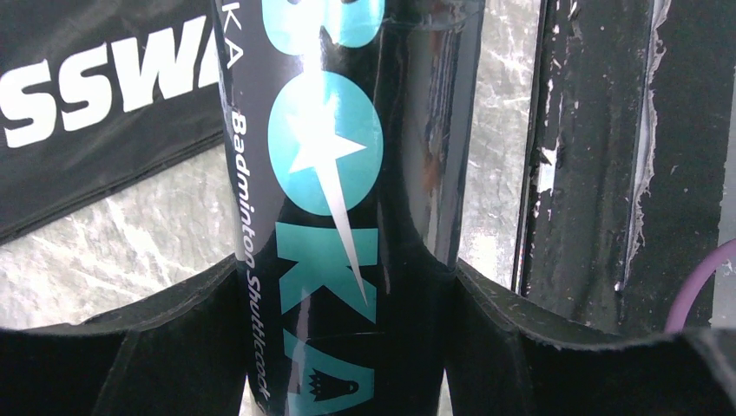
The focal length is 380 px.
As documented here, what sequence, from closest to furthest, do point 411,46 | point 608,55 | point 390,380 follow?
point 411,46 → point 390,380 → point 608,55

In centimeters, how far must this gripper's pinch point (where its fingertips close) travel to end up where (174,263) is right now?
17.1

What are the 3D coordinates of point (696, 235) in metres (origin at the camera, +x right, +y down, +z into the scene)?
(0.214, 0.016, 0.241)

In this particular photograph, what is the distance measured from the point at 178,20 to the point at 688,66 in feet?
1.122

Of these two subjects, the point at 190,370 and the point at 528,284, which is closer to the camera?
the point at 190,370

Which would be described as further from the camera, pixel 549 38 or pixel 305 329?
pixel 549 38

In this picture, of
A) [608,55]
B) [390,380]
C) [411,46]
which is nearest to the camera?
[411,46]

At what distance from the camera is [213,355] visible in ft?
0.307

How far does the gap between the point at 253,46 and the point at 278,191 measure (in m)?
0.028

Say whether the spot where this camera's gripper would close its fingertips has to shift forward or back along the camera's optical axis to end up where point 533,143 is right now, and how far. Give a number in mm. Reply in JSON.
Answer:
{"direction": "forward", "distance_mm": 102}

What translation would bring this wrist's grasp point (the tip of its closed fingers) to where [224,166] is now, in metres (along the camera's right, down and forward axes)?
(-0.093, -0.048, 0.110)

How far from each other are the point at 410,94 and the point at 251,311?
0.067 meters

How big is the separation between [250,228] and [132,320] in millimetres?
29

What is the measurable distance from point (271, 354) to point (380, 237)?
0.043 metres

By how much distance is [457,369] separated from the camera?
10.6cm

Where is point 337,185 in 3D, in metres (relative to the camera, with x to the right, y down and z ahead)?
(-0.006, -0.005, 0.076)

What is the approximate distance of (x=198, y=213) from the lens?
0.852ft

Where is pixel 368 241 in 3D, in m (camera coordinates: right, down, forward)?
(0.000, 0.007, 0.081)

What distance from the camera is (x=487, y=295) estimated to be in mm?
96

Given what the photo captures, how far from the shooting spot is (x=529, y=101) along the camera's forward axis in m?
0.251

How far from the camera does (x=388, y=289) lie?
0.087 m

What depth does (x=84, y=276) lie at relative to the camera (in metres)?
0.263

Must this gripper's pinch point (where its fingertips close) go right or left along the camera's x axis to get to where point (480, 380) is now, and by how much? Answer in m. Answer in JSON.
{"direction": "right", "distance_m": 0.032}

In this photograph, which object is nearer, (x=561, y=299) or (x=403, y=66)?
(x=403, y=66)

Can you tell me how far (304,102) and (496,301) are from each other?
64mm

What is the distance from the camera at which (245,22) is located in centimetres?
7.0

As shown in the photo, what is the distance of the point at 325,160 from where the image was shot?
0.075m
